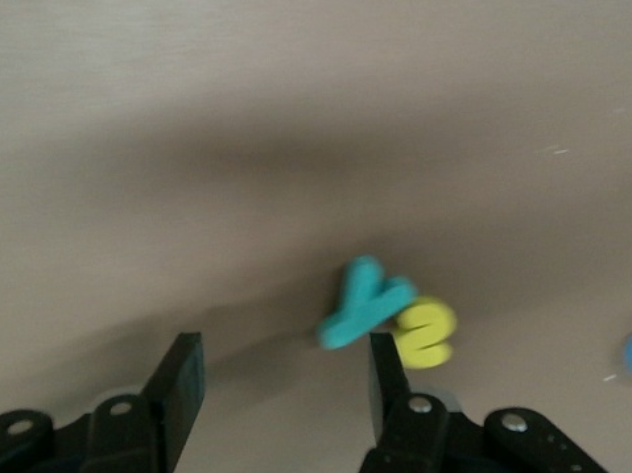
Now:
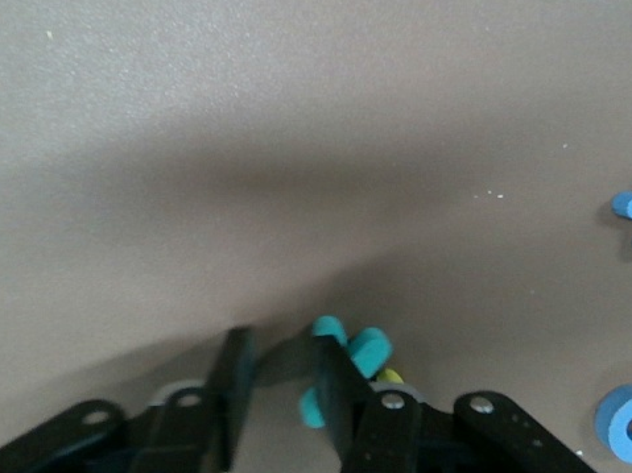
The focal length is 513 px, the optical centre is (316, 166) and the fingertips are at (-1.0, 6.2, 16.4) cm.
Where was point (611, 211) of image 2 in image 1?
out of view
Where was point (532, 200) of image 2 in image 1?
[572, 162]
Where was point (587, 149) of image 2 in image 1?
[630, 116]
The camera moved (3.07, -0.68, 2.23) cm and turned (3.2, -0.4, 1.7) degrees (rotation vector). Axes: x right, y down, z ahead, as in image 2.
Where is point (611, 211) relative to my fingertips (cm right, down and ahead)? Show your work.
In image 1: out of view, so can't triangulate
Depth ≈ 16.9 cm
Right of the camera = (x - centre x) * depth / focal length = (611 - 316) * 16.9 / 513 = 9.7 cm
Down from the camera = (y - centre y) * depth / focal length = (211 - 166) * 16.9 / 513 = 1.5 cm
From the fingertips = (right, down, depth) - fingertips = (9.7, 1.5, 16.9) - (-1.0, 6.2, 16.4) = (10.7, -4.7, 0.5) cm
Between the fingers? no
